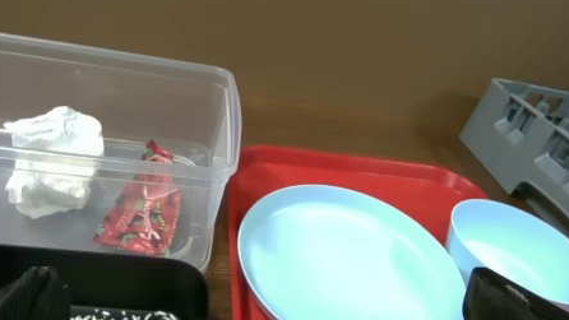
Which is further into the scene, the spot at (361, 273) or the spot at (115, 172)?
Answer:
the spot at (361, 273)
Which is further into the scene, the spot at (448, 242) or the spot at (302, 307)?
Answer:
the spot at (448, 242)
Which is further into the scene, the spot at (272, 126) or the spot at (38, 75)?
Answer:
the spot at (272, 126)
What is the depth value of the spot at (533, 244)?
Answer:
15.5 in
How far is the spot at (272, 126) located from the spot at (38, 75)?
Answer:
11.1 in
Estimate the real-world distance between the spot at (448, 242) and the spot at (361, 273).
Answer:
3.2 in
